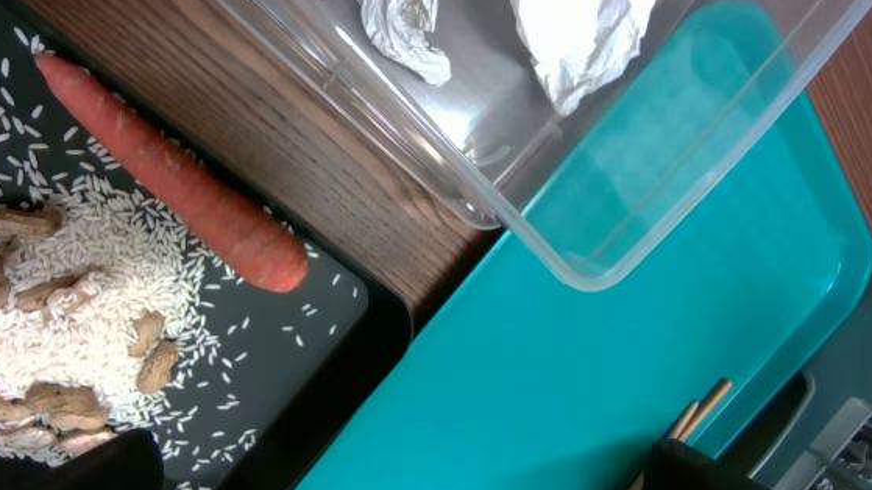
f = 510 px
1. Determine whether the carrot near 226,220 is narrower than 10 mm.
no
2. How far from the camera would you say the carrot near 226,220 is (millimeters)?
It's roughly 211 mm from the lens.
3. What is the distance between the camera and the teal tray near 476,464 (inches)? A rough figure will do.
Looks like 13 in.
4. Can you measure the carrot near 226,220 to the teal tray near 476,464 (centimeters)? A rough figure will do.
Around 23 cm.
